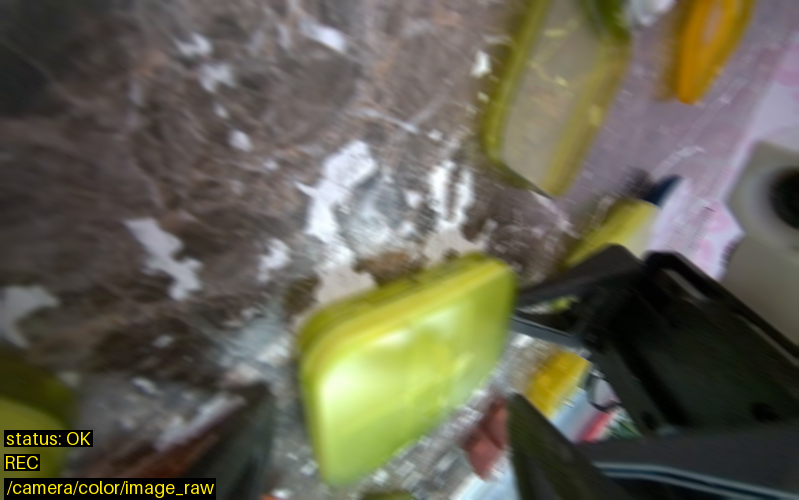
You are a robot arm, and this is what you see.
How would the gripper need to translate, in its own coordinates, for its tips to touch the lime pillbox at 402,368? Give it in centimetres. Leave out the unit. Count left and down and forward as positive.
(+0, -1, +1)

